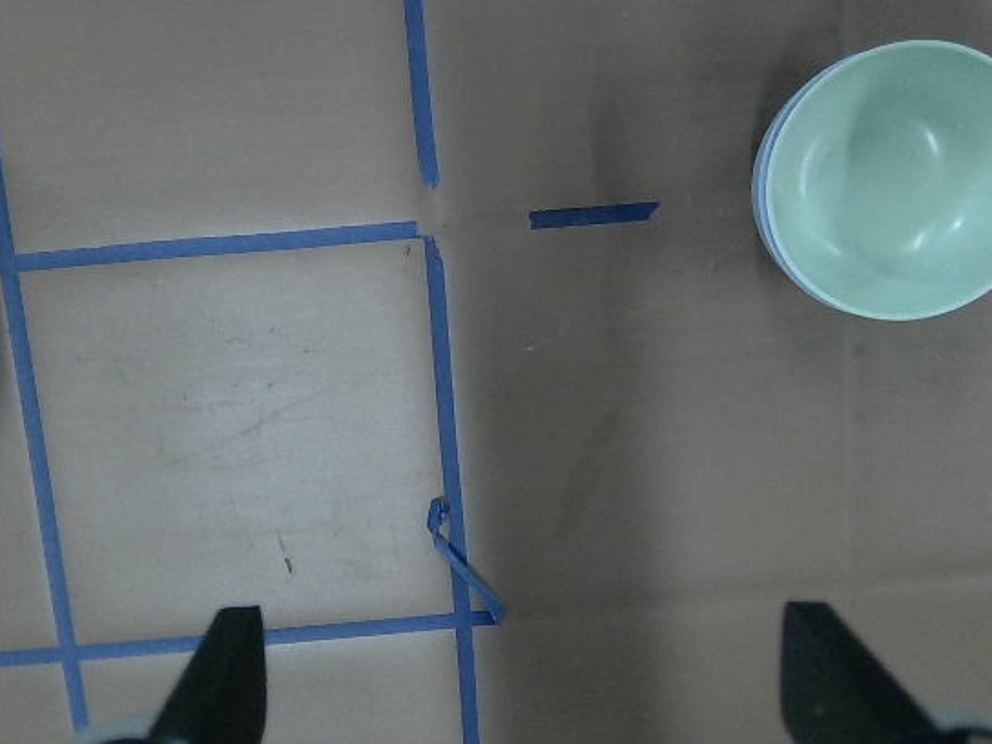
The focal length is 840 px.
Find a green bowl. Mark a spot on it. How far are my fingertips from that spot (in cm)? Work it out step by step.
Where the fingertips would meet: pixel (527, 612), depth ≈ 16.0 cm
Green bowl: pixel (898, 177), depth ≈ 47.1 cm
Ahead = object depth - fingertip depth = 47.1 - 16.0 = 31.1 cm
Right of the fingertips ≈ 23.0 cm
Down from the fingertips ≈ -13.0 cm
Distance = sqrt(ahead^2 + right^2 + down^2) = sqrt(31.1^2 + 23.0^2 + (-13.0)^2) = 40.8 cm
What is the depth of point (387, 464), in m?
0.499
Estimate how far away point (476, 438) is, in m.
0.499
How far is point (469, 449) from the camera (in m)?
0.499
